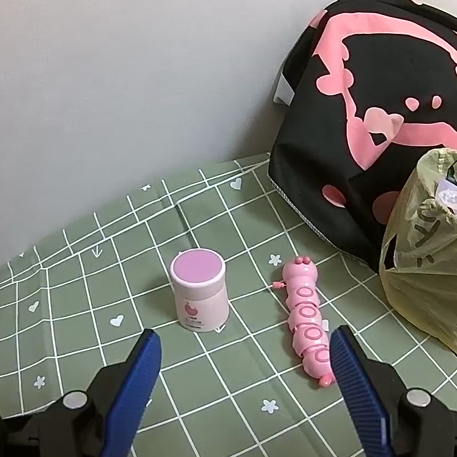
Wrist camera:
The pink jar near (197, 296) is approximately 4.9 cm in width.
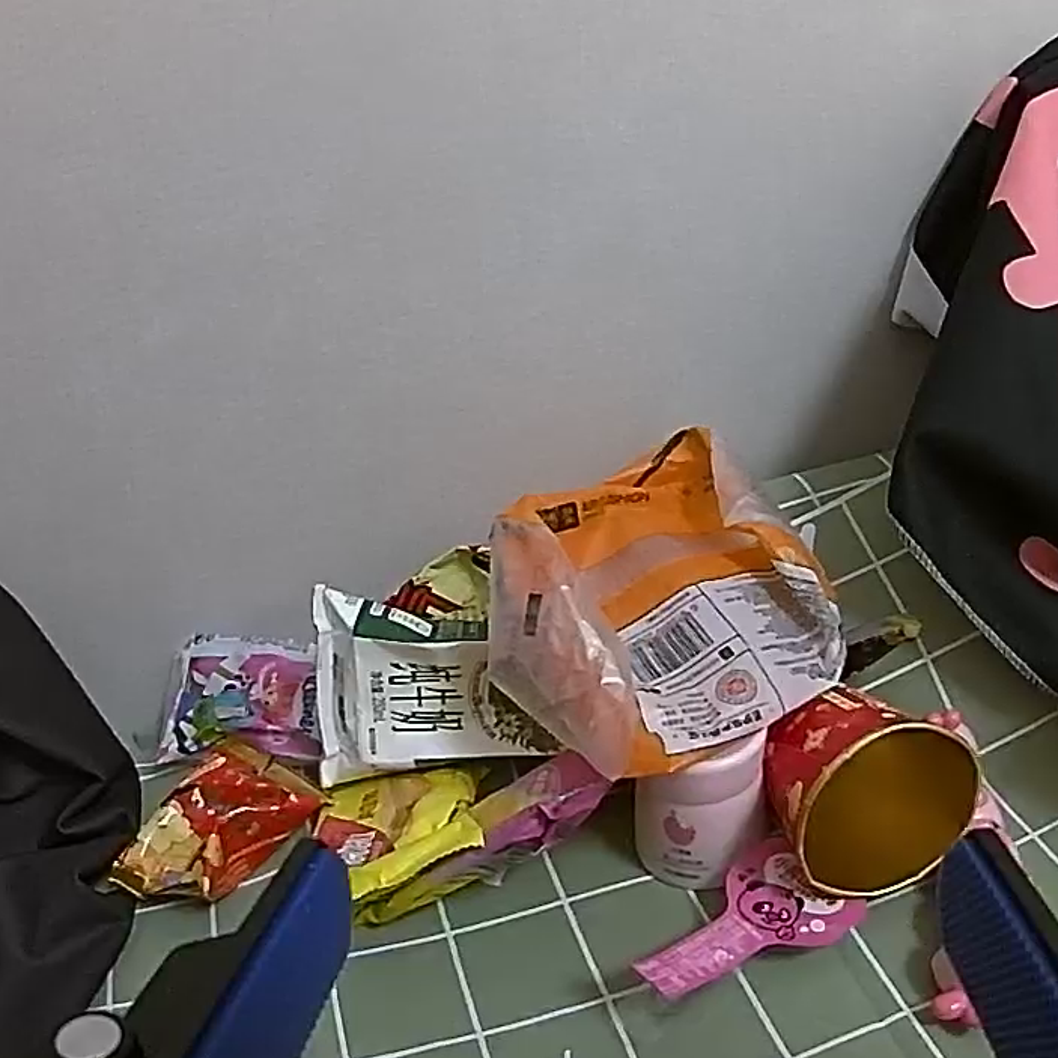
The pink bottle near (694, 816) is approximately 4.7 cm in width.
